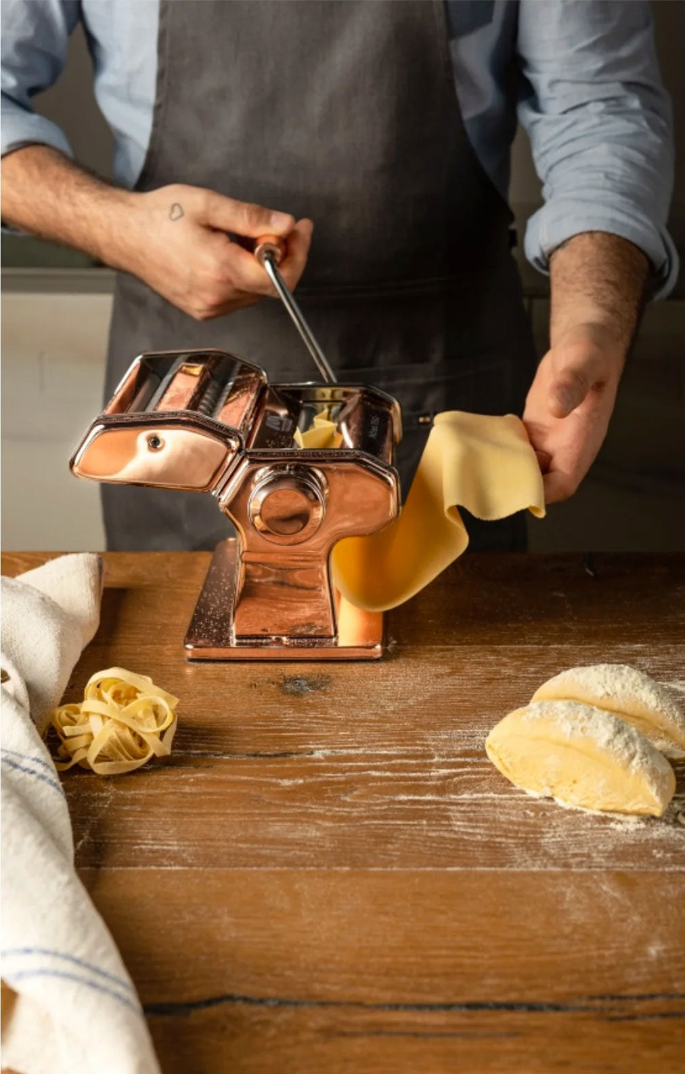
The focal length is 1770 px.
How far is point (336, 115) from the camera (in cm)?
147.8
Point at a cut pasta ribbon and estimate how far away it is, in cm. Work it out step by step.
Location: (116, 724)
Edges: (54, 758), (177, 698)
Apparent span = √((177 - 54)² + (758 - 698)²) = 137 px
True span ≈ 7.8 cm
Distance from the camera = focal length × true span / apparent span = 1770 × 7.8 / 137 = 100.8 cm
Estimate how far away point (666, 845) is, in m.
0.926
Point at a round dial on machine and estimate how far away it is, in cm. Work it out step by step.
Location: (288, 505)
Edges: (262, 536), (316, 473)
Apparent span = √((316 - 262)² + (536 - 473)²) = 83 px
True span ≈ 5.1 cm
Distance from the camera = focal length × true span / apparent span = 1770 × 5.1 / 83 = 108.8 cm
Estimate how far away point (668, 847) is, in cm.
92.5
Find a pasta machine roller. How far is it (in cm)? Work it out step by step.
Location: (258, 492)
Edges: (161, 353), (371, 656)
Apparent span = √((371 - 161)² + (656 - 353)²) = 369 px
True span ≈ 23.0 cm
Distance from the camera = focal length × true span / apparent span = 1770 × 23.0 / 369 = 110.3 cm
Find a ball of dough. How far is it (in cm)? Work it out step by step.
Location: (582, 759)
Edges: (492, 731), (674, 788)
Apparent span = √((674 - 492)² + (788 - 731)²) = 191 px
True span ≈ 10.3 cm
Distance from the camera = focal length × true span / apparent span = 1770 × 10.3 / 191 = 95.5 cm
